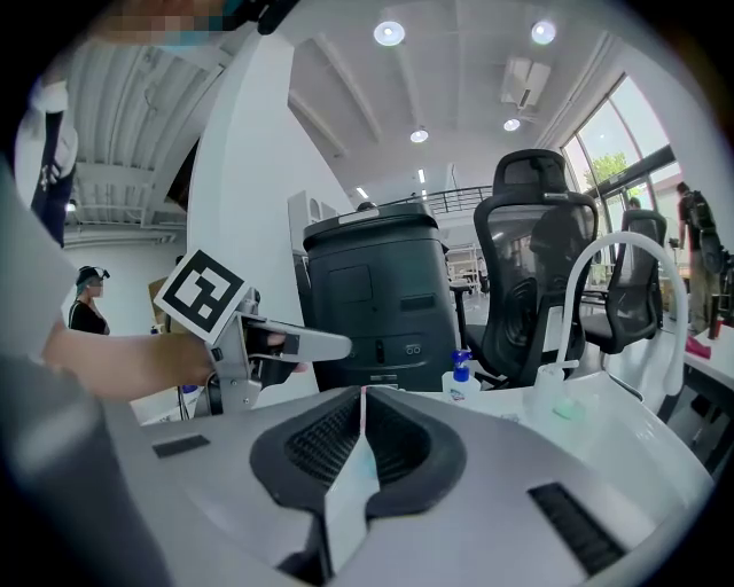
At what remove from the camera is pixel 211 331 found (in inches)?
4.14

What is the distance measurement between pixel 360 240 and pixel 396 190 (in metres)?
5.99

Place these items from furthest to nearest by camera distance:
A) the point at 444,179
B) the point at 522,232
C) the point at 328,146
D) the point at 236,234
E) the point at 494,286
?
1. the point at 444,179
2. the point at 328,146
3. the point at 494,286
4. the point at 522,232
5. the point at 236,234

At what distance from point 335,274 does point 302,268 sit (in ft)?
1.44

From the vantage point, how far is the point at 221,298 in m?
0.11

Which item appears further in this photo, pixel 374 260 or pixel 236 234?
pixel 374 260

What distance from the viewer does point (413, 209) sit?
484 mm

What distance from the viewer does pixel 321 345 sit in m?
0.17

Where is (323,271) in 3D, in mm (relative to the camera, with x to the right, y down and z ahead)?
(-158, -97, 619)

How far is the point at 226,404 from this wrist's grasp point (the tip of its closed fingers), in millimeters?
138

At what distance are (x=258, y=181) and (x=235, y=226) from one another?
170mm

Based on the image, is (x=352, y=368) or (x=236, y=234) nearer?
(x=236, y=234)

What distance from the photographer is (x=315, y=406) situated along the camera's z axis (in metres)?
0.08

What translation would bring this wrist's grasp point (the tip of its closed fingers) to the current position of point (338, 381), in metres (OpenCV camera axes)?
(-0.105, 0.279, 0.537)

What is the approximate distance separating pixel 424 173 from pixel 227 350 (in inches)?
254.05

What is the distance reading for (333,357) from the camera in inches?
7.34

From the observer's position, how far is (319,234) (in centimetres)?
55.1

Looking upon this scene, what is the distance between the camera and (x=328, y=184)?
7.679ft

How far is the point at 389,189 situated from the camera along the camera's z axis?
533.4 centimetres

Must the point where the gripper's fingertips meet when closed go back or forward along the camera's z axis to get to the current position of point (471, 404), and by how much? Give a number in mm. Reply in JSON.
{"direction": "forward", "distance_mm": 161}

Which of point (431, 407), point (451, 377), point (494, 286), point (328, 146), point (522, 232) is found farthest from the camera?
point (328, 146)

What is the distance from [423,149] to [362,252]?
5.75 metres

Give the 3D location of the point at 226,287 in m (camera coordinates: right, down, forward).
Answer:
(-0.114, -0.008, 0.118)

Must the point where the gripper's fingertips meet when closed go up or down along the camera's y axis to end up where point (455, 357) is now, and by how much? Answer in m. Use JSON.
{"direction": "down", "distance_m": 0.055}

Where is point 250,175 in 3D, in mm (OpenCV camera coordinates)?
(-318, -333, 362)

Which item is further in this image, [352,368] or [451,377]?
[352,368]

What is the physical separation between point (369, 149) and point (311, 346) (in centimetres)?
587.9
